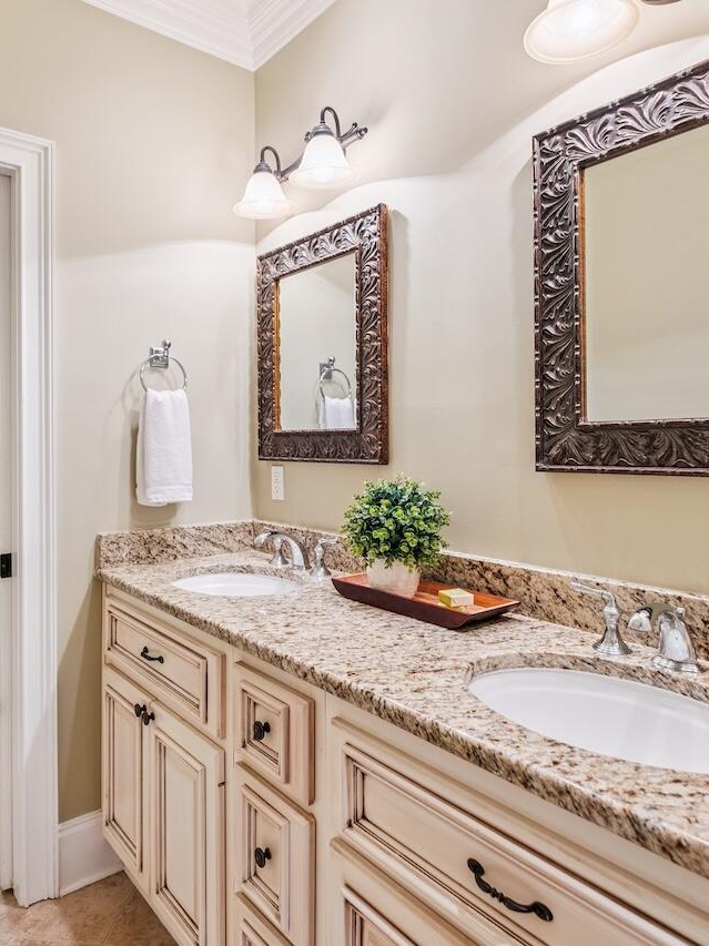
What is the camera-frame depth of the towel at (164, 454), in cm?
178.7
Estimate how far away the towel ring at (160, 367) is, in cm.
179.5
